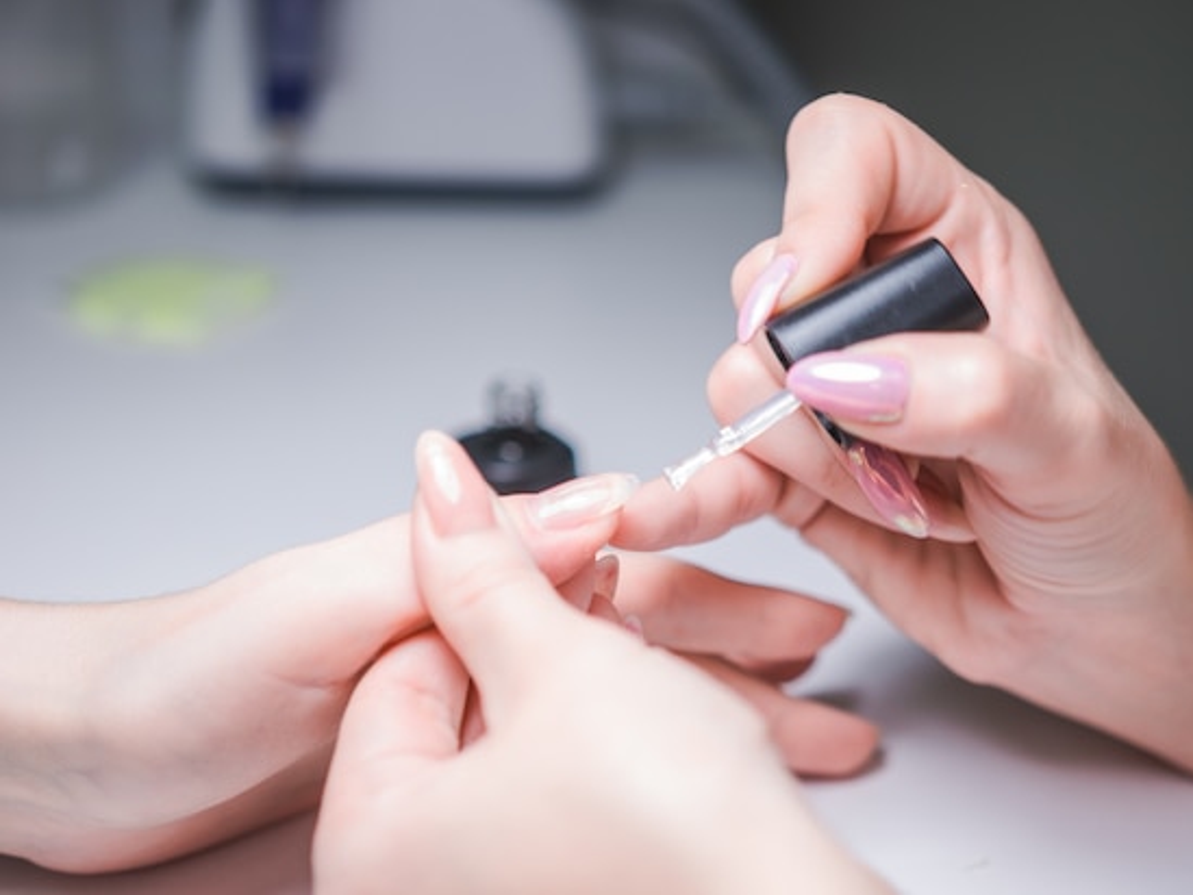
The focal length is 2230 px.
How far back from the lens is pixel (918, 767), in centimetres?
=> Maybe 35.6 centimetres.
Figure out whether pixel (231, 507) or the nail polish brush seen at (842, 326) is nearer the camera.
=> The nail polish brush seen at (842, 326) is nearer.
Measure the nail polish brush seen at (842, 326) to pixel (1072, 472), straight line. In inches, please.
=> Around 1.5 inches, point to point.
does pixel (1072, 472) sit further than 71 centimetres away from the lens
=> no
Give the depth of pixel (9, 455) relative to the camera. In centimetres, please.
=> Approximately 43.9 centimetres.
